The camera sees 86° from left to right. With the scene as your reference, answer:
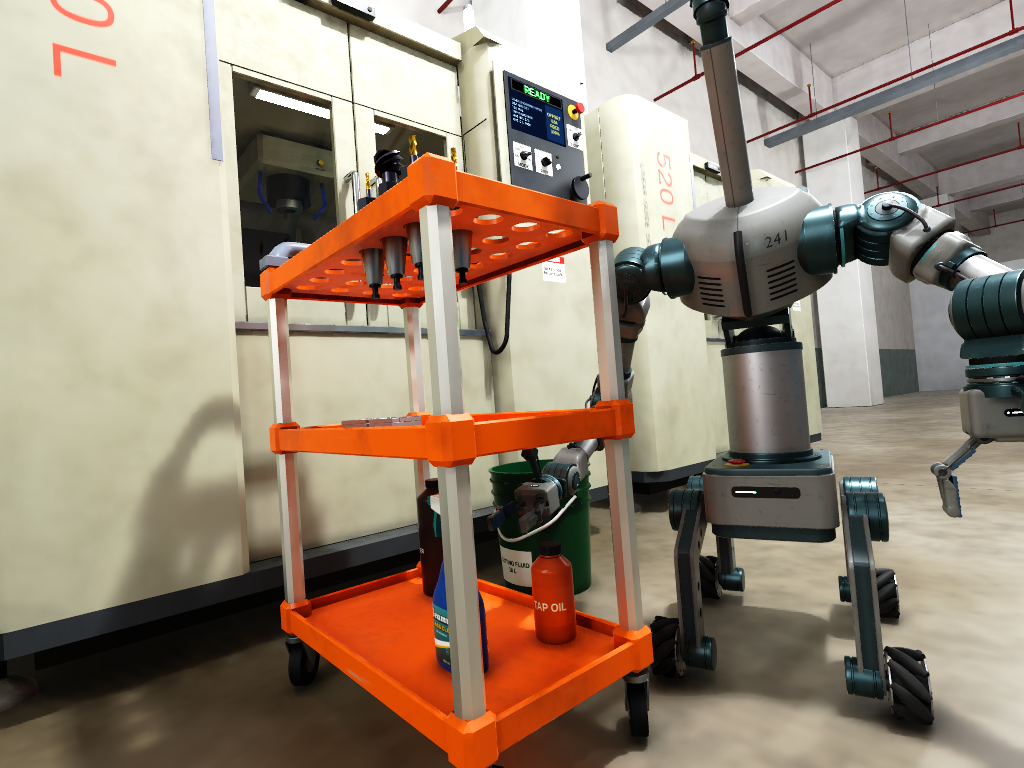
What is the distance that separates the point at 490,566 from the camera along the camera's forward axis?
189.5cm

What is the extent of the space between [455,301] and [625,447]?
1.261 ft

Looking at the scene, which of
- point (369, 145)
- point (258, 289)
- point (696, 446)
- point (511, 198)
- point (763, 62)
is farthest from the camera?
point (763, 62)

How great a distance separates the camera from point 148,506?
47.03 inches

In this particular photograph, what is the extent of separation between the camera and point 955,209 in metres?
16.15

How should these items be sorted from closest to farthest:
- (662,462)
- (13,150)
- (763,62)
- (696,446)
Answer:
(13,150)
(662,462)
(696,446)
(763,62)

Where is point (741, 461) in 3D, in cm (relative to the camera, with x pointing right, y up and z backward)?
(46.9, -15.8, -112.3)

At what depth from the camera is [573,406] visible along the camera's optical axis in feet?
6.87

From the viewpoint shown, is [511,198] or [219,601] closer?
[511,198]

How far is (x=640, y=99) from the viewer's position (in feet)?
8.32

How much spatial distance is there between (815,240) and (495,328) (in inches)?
45.02

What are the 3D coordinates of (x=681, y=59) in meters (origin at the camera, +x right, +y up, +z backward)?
(2.357, 4.512, -7.638)

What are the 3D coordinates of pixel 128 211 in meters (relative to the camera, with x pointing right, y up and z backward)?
(-0.844, 0.380, -1.209)

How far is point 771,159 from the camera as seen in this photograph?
934.8cm

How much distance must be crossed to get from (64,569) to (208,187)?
2.906 ft

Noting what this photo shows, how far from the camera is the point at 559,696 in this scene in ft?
2.48

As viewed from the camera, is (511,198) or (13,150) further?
(13,150)

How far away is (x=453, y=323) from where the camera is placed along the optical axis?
68.6 cm

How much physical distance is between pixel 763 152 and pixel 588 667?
10240mm

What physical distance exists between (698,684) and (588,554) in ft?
1.94

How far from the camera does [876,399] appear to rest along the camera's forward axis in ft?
31.42

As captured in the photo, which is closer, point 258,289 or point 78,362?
point 78,362

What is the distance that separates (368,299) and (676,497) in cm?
83.9
